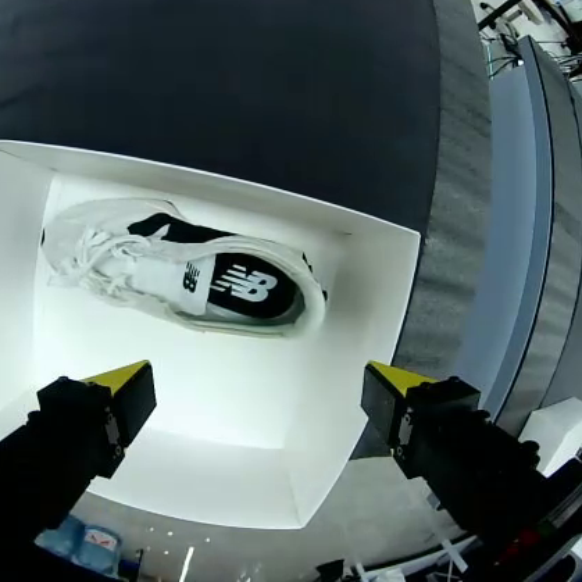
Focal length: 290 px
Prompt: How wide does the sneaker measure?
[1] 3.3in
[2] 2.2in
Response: 1

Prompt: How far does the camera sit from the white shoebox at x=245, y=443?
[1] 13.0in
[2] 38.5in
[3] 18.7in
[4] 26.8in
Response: 1

